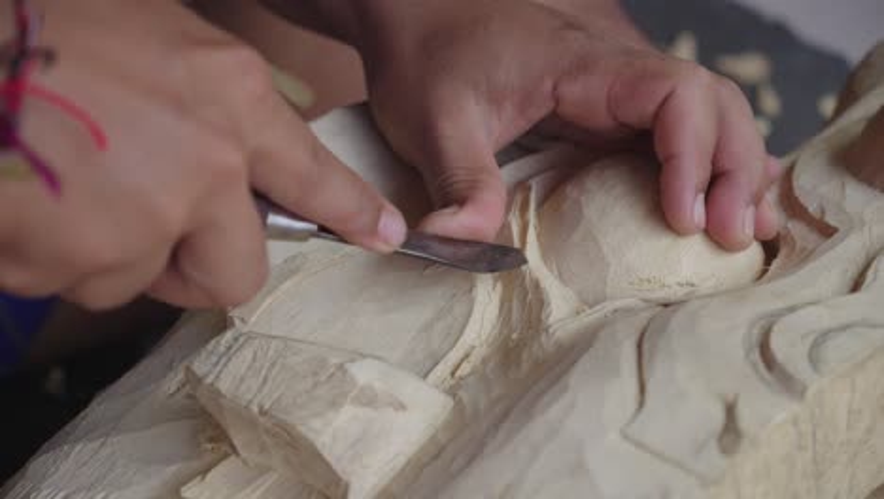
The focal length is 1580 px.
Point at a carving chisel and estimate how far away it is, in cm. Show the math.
Pixel: (410, 246)
Endpoints: (261, 218), (524, 263)
Size in the image = sqrt((524 - 261)**2 + (263 - 218)**2) = 267 px
Actual size ~ 10.5 cm
Depth = focal length * actual size / size in the image = 1580 * 10.5 / 267 = 62.1 cm
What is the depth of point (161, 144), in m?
0.480
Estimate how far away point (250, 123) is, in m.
0.512
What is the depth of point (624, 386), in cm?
57.2
